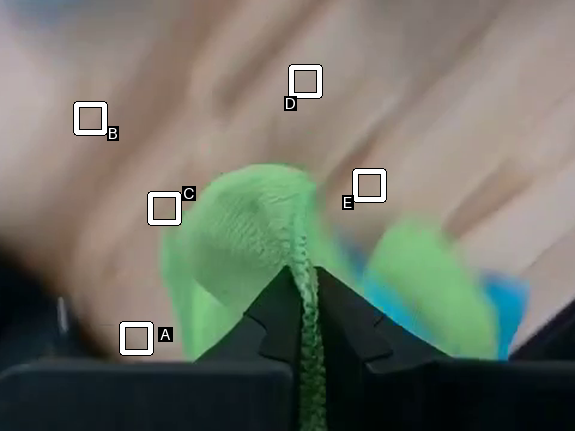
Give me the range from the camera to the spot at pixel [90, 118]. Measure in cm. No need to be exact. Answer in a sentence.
Seen from the camera, the spot at pixel [90, 118] lies at a depth of 30 cm.
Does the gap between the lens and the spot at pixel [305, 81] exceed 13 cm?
yep
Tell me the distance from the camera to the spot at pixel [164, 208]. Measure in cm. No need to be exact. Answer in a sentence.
The distance between the lens and the spot at pixel [164, 208] is 31 cm.
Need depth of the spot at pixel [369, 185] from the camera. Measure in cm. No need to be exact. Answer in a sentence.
In this image, the depth of the spot at pixel [369, 185] is roughly 31 cm.
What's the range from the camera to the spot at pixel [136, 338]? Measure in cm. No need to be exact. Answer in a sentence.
The camera is separated from the spot at pixel [136, 338] by 34 cm.
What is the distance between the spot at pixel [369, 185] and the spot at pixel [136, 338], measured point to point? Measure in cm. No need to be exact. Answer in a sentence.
The spot at pixel [369, 185] and the spot at pixel [136, 338] sit about 24 cm from each other.
